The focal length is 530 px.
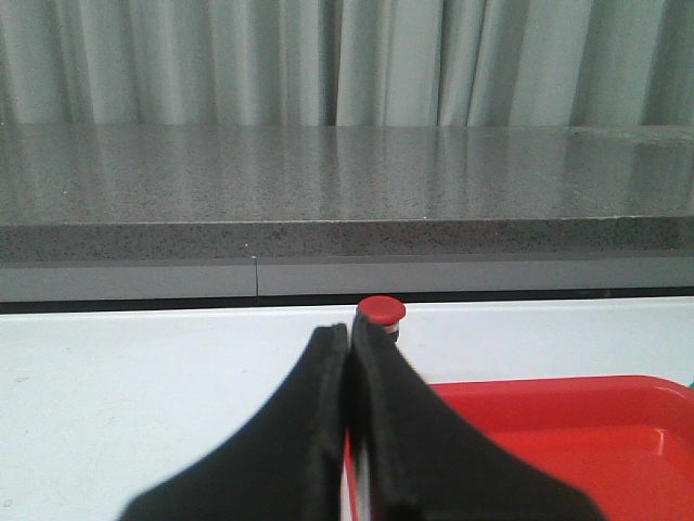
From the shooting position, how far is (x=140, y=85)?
1.055 meters

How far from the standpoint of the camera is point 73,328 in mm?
530

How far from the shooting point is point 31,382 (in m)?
0.448

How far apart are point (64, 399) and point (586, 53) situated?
3.733 feet

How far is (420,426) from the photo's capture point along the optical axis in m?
0.076

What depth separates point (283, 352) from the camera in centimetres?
49.5

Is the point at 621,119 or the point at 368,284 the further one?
the point at 621,119

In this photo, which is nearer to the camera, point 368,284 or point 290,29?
point 368,284

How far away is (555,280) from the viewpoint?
0.602 metres

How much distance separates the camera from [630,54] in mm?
1132

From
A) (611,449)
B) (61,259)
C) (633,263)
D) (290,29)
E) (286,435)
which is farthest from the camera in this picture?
(290,29)

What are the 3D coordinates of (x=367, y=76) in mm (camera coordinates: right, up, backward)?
(39, 324, -1079)

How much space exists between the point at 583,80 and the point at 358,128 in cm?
50.8

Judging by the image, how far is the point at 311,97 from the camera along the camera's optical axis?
1059mm

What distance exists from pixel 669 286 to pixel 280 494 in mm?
670

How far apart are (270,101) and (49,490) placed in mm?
849

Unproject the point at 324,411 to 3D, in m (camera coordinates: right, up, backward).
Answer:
(-0.004, -0.027, -0.083)

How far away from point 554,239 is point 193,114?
763mm

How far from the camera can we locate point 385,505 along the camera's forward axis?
0.207ft

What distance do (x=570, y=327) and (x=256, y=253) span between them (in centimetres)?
32.7

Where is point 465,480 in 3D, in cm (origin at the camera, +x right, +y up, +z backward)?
(1.4, -2.9, -6.3)

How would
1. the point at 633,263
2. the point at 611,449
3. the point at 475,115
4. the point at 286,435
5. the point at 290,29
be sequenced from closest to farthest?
the point at 286,435 → the point at 611,449 → the point at 633,263 → the point at 290,29 → the point at 475,115
